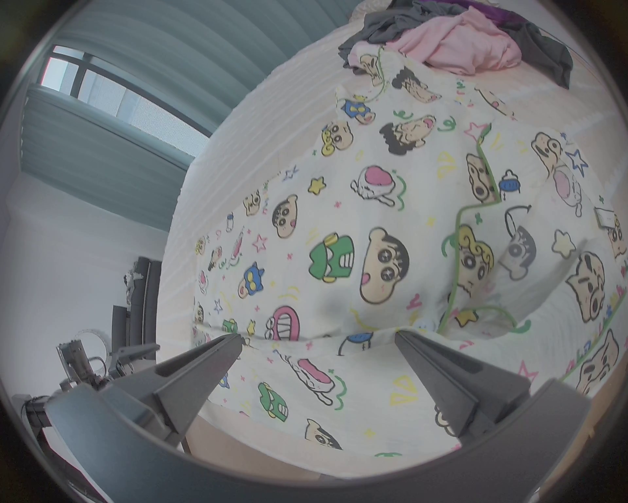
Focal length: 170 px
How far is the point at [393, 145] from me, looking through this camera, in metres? approx. 0.144 m
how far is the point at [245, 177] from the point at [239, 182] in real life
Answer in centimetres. approx. 2.1 cm
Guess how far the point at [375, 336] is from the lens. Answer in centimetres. approx. 10.1 cm
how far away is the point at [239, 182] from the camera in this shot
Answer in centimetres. approx. 32.7 cm
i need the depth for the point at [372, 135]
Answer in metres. approx. 0.158 m
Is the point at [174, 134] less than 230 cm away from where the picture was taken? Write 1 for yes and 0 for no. 1
